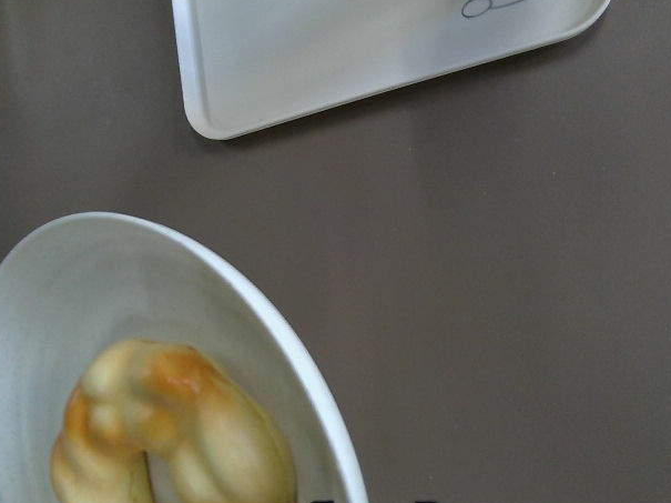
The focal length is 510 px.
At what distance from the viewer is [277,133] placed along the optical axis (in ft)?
1.280

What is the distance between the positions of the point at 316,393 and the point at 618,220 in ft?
0.785

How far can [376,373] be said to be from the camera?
35.4 centimetres

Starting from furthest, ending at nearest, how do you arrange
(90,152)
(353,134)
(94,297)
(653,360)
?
(90,152) > (353,134) > (653,360) > (94,297)

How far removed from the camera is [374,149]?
1.186 ft

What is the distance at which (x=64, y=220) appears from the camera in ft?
0.607

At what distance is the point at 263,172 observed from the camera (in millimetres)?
394

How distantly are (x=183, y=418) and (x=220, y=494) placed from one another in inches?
1.04

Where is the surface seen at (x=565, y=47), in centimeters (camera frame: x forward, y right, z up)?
(31.8, 14.2, 12.6)

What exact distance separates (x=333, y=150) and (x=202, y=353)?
8.77 inches

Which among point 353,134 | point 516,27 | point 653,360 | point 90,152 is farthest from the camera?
point 90,152

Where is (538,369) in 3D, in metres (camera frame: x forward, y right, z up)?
(0.317, 0.125, -0.072)

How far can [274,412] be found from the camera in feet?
0.553

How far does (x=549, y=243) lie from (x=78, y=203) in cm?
39.5

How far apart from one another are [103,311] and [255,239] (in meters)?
0.195

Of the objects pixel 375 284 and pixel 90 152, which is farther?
pixel 90 152

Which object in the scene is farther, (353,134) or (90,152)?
(90,152)

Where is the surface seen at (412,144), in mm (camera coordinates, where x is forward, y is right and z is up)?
(351, 52, 73)

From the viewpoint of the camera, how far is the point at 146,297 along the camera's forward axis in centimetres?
19.4

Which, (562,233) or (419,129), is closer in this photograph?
(562,233)

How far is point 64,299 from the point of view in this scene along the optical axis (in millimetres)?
207

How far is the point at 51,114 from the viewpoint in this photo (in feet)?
1.575

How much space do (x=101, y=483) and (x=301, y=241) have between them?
0.222m
